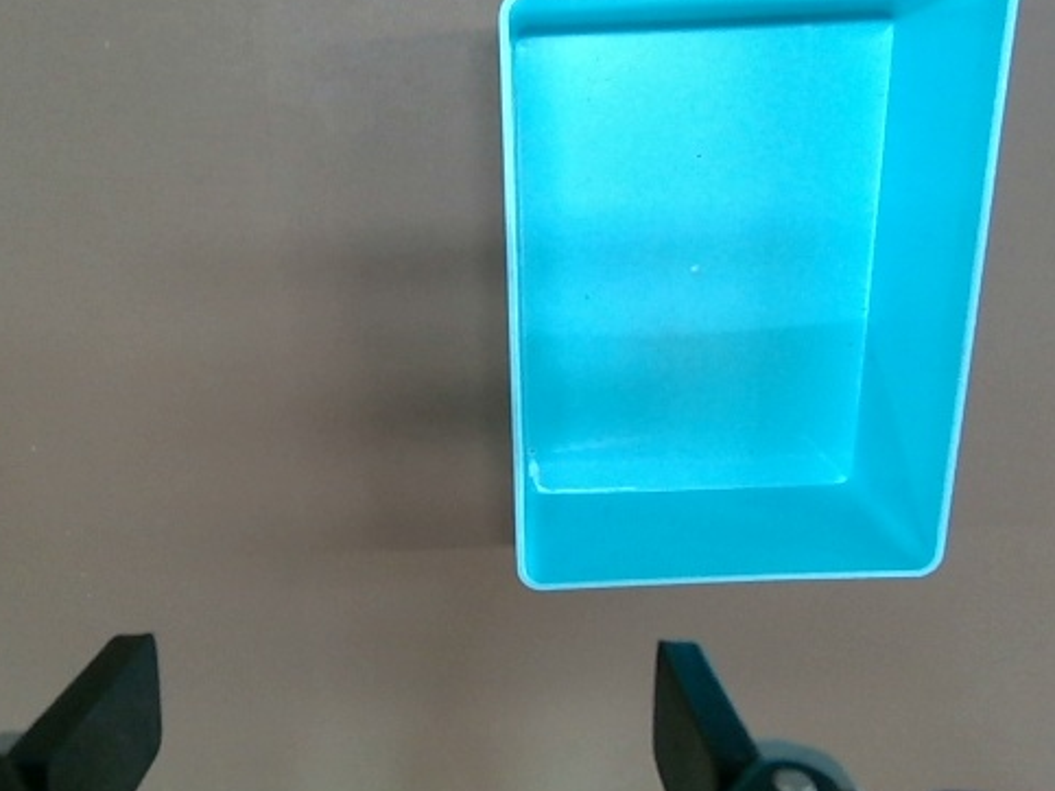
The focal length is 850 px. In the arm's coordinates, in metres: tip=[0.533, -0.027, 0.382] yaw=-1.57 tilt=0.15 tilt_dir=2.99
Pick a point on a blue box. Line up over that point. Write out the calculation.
Blue box: at (750, 160)
Going straight down, the gripper lands at: (460, 291)
Gap right in the image ≈ 0.177 m
Gap up in the image ≈ 0.081 m
Image right, in the arm's axes = (cos(yaw), sin(yaw)) = (cos(-1.57), sin(-1.57)) = (0.001, -1.000)
Image up, in the arm's axes = (-sin(yaw), cos(yaw)) = (1.000, 0.001)
Move = gap right · image right + gap up · image up = 0.177 · (0.001, -1.000) + 0.081 · (1.000, 0.001) = (0.081, -0.177) m
New position = tip + move = (0.533, -0.027) + (0.081, -0.177) = (0.614, -0.204) m
Distance to move = √(0.081² + (-0.177)²) = 0.195 m
Already lined up (within 0.02 m)? 0.195 ≥ 0.02, so no
